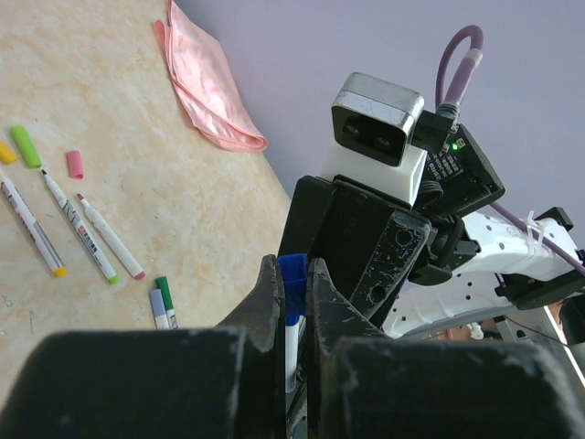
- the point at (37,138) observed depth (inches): 14.5
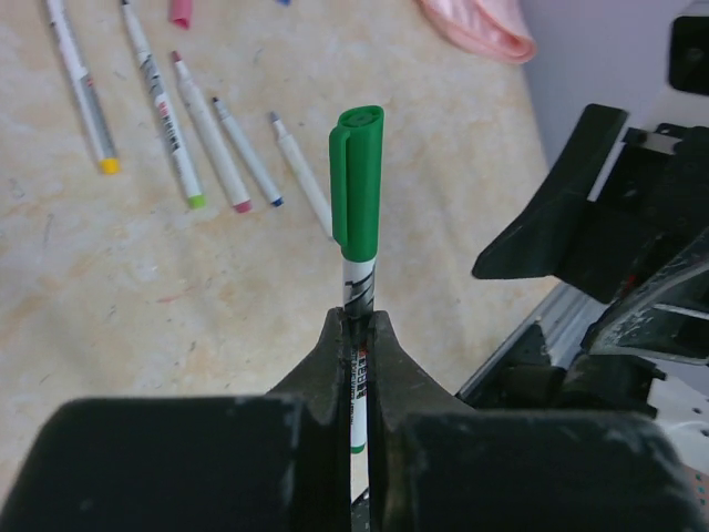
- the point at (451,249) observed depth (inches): 18.6
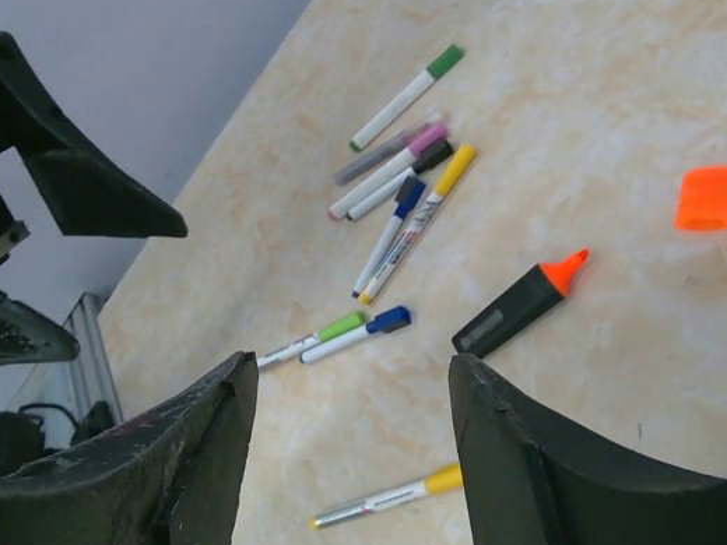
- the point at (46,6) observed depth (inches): 23.4
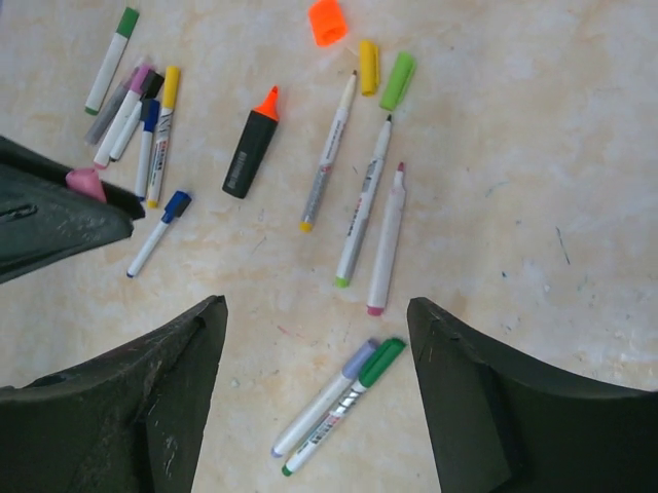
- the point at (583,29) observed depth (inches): 10.0
